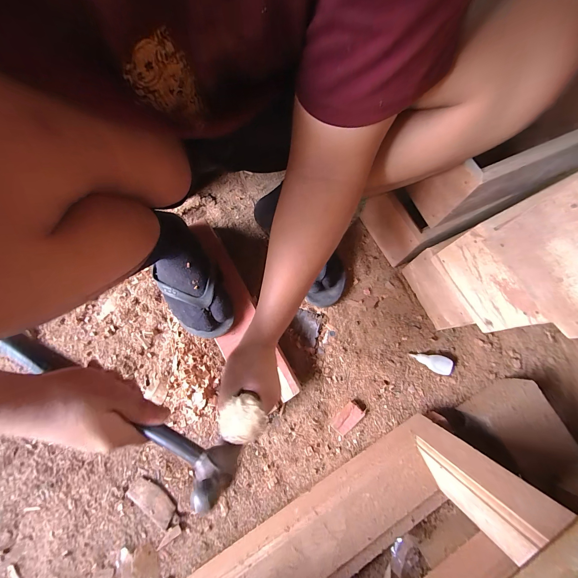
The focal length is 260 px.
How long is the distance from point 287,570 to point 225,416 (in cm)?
30.5

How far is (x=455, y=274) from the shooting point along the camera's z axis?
42.6 centimetres

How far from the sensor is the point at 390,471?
0.42 m

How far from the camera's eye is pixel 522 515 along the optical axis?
26.6cm

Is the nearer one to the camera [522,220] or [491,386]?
[522,220]

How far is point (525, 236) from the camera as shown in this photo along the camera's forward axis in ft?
0.93

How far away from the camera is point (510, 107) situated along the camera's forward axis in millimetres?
239

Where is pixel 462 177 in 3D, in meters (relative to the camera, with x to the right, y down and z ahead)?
(0.249, -0.160, 0.379)

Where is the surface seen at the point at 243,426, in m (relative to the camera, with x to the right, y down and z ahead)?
(-0.046, 0.139, 0.268)

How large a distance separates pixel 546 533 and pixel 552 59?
0.41 metres

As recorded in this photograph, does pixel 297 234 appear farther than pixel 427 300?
No

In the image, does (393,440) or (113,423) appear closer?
(113,423)

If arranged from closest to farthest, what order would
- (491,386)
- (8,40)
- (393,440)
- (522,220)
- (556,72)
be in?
(8,40), (556,72), (522,220), (393,440), (491,386)

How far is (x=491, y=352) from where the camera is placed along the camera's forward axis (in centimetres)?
51.9

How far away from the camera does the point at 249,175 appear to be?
63.8cm

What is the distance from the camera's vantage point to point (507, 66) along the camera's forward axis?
0.22 meters

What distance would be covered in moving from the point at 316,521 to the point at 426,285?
0.44 metres

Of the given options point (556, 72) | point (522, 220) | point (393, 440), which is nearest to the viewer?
point (556, 72)

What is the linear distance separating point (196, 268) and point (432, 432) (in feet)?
1.57

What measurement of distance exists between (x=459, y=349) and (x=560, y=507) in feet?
0.99

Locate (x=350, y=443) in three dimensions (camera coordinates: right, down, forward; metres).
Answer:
(0.113, 0.286, 0.488)

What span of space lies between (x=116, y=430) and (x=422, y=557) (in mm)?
523

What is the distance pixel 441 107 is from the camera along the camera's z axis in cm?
25.8
